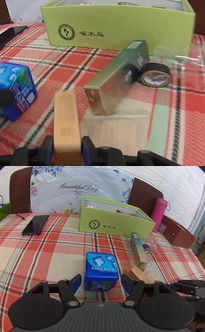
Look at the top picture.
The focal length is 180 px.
Prompt: Which is at less depth: the black tape roll at (155, 75) or the long teal-gold carton at (117, 79)?
Response: long teal-gold carton

Prompt: Is the narrow tan carton at (67, 123) more than 300mm from where the picture was taken?
Response: No.

Prompt: Depth to point (180, 89), please. Report lengths in millimeters. Digits only.
Response: 244

Prompt: What is the distance between the camera and the open lime-green shoebox at (117, 20)? Report lengths in millimeters. Digits only.
Response: 288

Prompt: Along the camera's depth axis, how much farther is point (204, 28) than point (194, 88)? Report lengths in millimeters. Digits only.
Response: 147

Prompt: What's the straight distance from the black tape roll at (155, 75) over to the long teal-gold carton at (117, 79)? Report lengths in millimeters. Digits only.
Response: 65

Prompt: From where the camera sits, does point (104, 0) lie nearer than point (167, 15)?
Response: No.

Prompt: In the actual world, the open lime-green shoebox at (117, 20) is how far from the narrow tan carton at (67, 123)? Report lengths in millimeters. Digits only.
Response: 209

